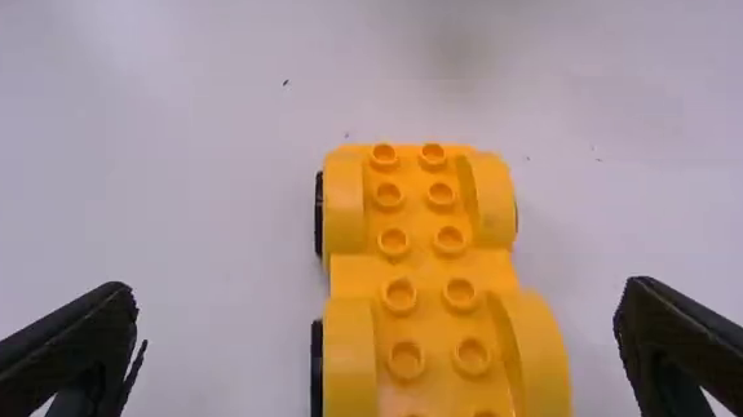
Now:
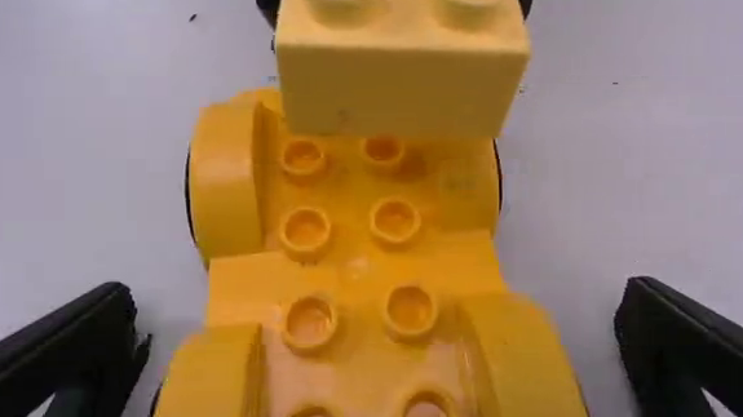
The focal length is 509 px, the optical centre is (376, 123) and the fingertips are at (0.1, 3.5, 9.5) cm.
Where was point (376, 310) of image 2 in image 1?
[439, 292]
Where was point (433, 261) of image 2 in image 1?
[473, 266]
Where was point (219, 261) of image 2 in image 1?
[339, 257]
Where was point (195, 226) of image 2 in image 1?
[324, 233]
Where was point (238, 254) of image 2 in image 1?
[351, 254]
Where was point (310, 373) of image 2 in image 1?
[402, 326]
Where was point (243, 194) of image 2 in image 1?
[357, 212]
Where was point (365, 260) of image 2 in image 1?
[430, 262]
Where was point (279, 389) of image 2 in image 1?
[384, 334]
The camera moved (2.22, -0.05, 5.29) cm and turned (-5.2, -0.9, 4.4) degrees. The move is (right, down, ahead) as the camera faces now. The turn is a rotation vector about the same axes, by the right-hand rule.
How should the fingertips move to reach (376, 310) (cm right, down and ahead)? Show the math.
Same point in image 1: (439, 292)
Lens distortion: small
Without the rotation = (439, 292) rotated by (5.2, 0.9, -4.4) degrees = (456, 237)
Parallax in x = 456 - 376 = 80 px
Pixels from centre = 456 - 376 = 80 px
Depth = (focal length * move right - pixels from centre * move ahead) / parallax = (509 * 2.22 - 80 * 5.29) / 80 = (1129.98 - 423.2) / 80 = 706.78 / 80 = 8.8 cm
Right of the camera = (x - centre x) * depth / focal length = (376 - 376) * 8.8 / 509 = 0.0 cm
Down from the camera = (y - centre y) * depth / focal length = (310 - 123) * 8.8 / 509 = 3.2 cm
Offset = (right, down, depth) - fingertips = (0.0, 3.2, 8.8) - (0.1, 3.5, 9.5) = (-0.1, -0.3, -0.7) cm
Between the fingers? yes
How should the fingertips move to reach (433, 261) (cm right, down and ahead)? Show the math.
Same point in image 1: (473, 266)
Lens distortion: small
Without the rotation = (473, 266) rotated by (5.2, 0.9, -4.4) degrees = (488, 210)
Parallax in x = 488 - 433 = 55 px
Pixels from centre = 488 - 376 = 112 px
Depth = (focal length * move right - pixels from centre * move ahead) / parallax = (509 * 2.22 - 112 * 5.29) / 55 = (1129.98 - 592.48) / 55 = 537.5 / 55 = 9.8 cm
Right of the camera = (x - centre x) * depth / focal length = (433 - 376) * 9.8 / 509 = 1.1 cm
Down from the camera = (y - centre y) * depth / focal length = (261 - 123) * 9.8 / 509 = 2.7 cm
Offset = (right, down, depth) - fingertips = (1.1, 2.7, 9.8) - (0.1, 3.5, 9.5) = (1.0, -0.8, 0.3) cm
Between the fingers? maybe
